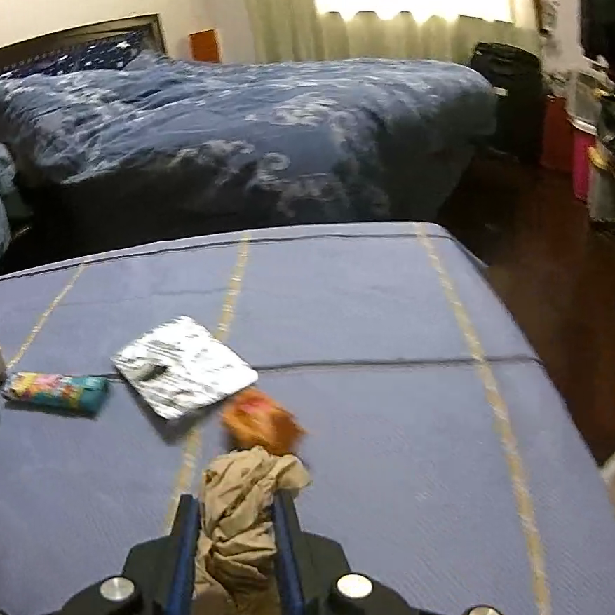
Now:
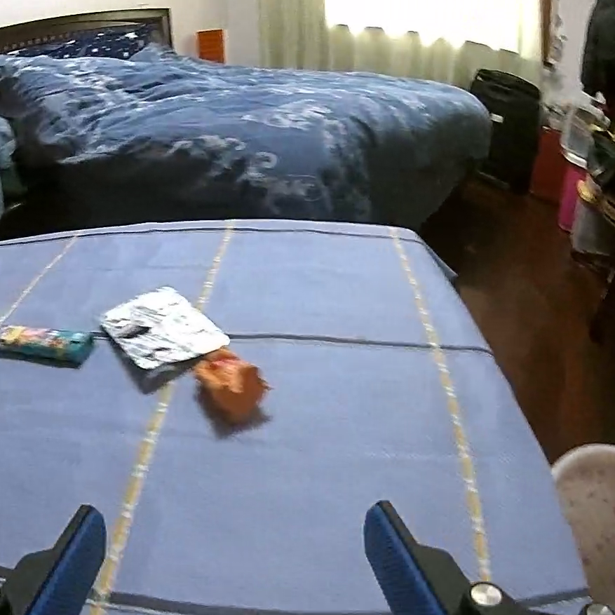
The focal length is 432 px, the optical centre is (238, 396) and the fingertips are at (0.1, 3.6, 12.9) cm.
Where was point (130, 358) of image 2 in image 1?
[150, 405]
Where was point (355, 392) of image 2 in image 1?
[399, 424]
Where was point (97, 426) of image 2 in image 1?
[120, 486]
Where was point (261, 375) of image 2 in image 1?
[294, 419]
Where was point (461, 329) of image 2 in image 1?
[505, 336]
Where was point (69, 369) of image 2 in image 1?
[86, 421]
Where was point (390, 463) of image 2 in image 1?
[442, 507]
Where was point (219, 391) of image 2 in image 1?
[249, 442]
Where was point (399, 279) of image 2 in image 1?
[432, 283]
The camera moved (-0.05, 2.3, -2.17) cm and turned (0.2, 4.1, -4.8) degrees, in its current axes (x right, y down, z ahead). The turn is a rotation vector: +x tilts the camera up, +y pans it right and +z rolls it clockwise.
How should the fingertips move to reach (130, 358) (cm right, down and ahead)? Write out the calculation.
In image 1: (150, 405)
Lens distortion: small
Corrected for the turn = (150, 405) rotated by (-0.2, -4.1, 4.8) degrees = (117, 398)
Parallax in y = 398 - 358 = 40 px
Pixels from centre = 398 - 396 = 2 px
Depth = (focal length · move down - pixels from centre · move ahead) / parallax = (432 · 2.3 - 2 · (-2.17)) / 40 = (993.6 - (-4.34)) / 40 = 997.94 / 40 = 24.9 cm
Right of the camera ≈ -6.4 cm
Down from the camera ≈ -2.2 cm
From the fingertips = (right, down, depth) - fingertips = (-6.4, -2.2, 24.9) - (0.1, 3.6, 12.9) = (-6.5, -5.8, 12.0) cm
If I closed now, would that point be between the fingertips? no
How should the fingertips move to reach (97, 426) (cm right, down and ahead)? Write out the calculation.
In image 1: (120, 486)
Lens distortion: small
Corrected for the turn = (120, 486) rotated by (-0.2, -4.1, 4.8) degrees = (79, 478)
Parallax in y = 478 - 426 = 52 px
Pixels from centre = 478 - 396 = 82 px
Depth = (focal length · move down - pixels from centre · move ahead) / parallax = (432 · 2.3 - 82 · (-2.17)) / 52 = (993.6 - (-177.94)) / 52 = 1171.54 / 52 = 22.5 cm
Right of the camera ≈ -7.7 cm
Down from the camera ≈ 1.6 cm
From the fingertips = (right, down, depth) - fingertips = (-7.7, 1.6, 22.5) - (0.1, 3.6, 12.9) = (-7.8, -2.0, 9.6) cm
If I closed now, would that point be between the fingertips? no
